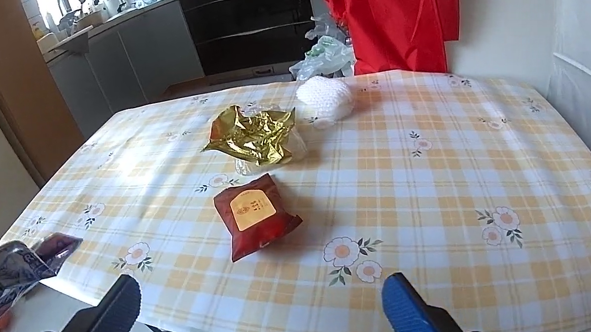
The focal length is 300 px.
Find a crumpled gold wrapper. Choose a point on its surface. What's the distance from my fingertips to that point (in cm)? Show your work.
Where the fingertips would meet: pixel (265, 277), depth ≈ 12.9 cm
Crumpled gold wrapper: pixel (256, 138), depth ≈ 46.0 cm
Forward = object depth - fingertip depth = 46.0 - 12.9 = 33.1 cm
Right of the fingertips ≈ -1.0 cm
Down from the fingertips ≈ -12.0 cm
Total distance = sqrt(forward^2 + right^2 + down^2) = sqrt(33.1^2 + (-1.0)^2 + (-12.0)^2) = 35.2 cm
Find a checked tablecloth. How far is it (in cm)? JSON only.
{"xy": [434, 198], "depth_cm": 33.5}
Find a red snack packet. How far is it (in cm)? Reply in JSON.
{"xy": [255, 217], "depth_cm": 33.6}
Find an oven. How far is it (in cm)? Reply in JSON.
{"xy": [247, 25], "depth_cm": 189.4}
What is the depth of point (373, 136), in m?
0.458
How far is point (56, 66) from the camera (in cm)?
122.9
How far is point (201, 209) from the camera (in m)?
0.426
